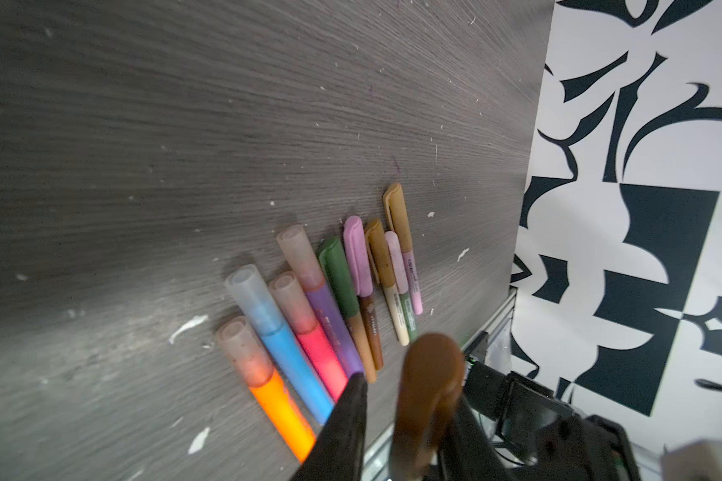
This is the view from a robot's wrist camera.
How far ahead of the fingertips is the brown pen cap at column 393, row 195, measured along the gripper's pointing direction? 5.7 in
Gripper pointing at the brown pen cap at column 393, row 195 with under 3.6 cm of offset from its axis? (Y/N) Y
